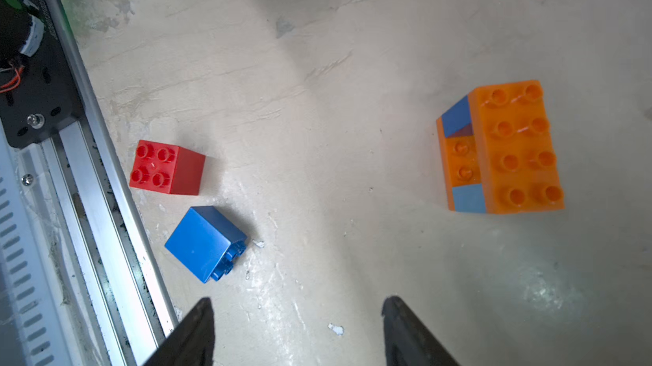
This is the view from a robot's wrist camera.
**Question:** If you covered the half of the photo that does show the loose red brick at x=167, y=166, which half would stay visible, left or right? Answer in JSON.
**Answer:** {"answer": "right"}

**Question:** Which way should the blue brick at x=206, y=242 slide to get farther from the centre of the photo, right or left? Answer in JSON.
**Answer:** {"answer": "left"}

